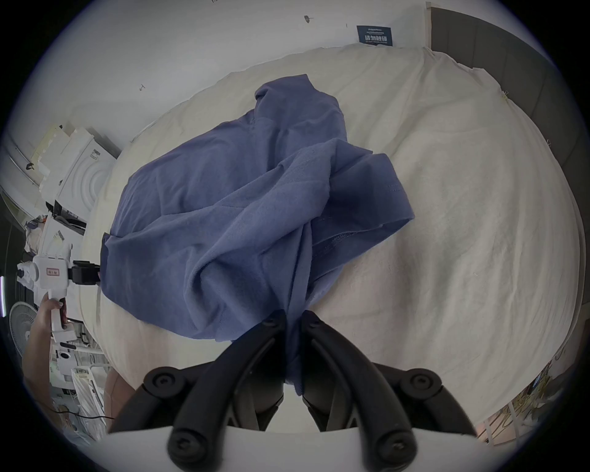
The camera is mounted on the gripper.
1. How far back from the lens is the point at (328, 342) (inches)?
Its depth is about 2.7 in.
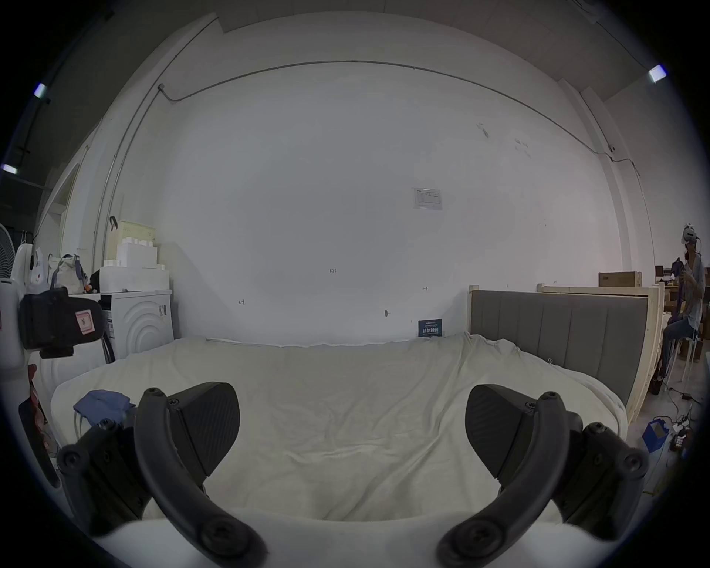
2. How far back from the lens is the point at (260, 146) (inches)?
Its depth is about 51.8 in.
